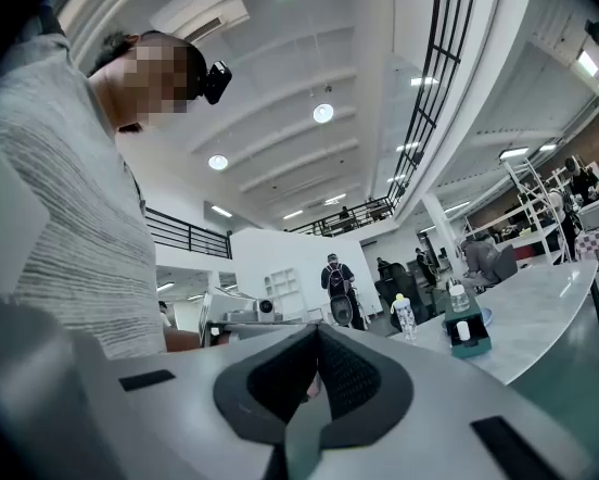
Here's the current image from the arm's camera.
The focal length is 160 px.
viewer distance to the surface at (429, 272): 4.24 meters
the surface at (275, 211) depth from viewpoint: 6.99 meters
the surface at (395, 184) z distance from camera: 4.74 meters
sensor-to-surface at (325, 105) distance: 3.27 meters
the surface at (229, 256) depth estimate: 5.05 meters
depth to the surface at (278, 263): 4.50 meters
range to the surface at (356, 139): 5.05 meters
